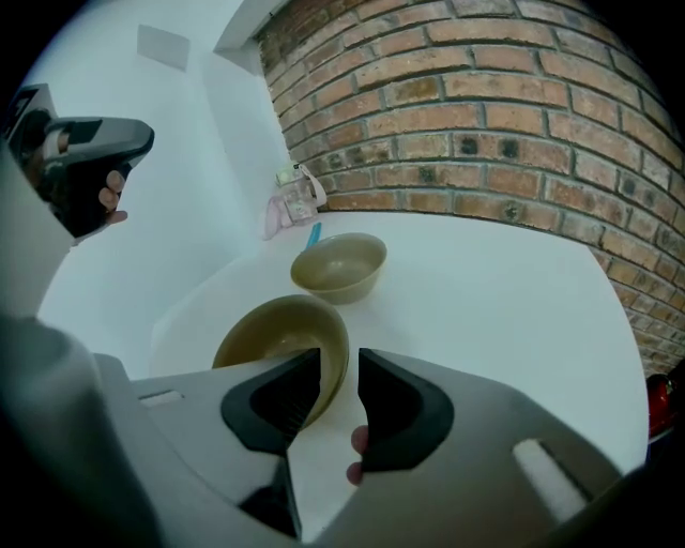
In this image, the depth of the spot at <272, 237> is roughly 0.471 meters.
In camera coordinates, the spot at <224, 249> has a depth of 0.407 meters.
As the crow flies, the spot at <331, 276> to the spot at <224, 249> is 0.379 meters.
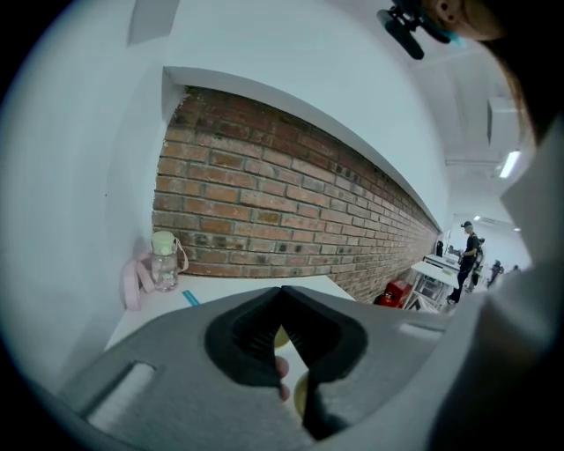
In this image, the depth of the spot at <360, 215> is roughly 0.731 meters.
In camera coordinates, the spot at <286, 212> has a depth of 0.545 meters.
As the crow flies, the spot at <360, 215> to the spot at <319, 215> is 0.322 meters.
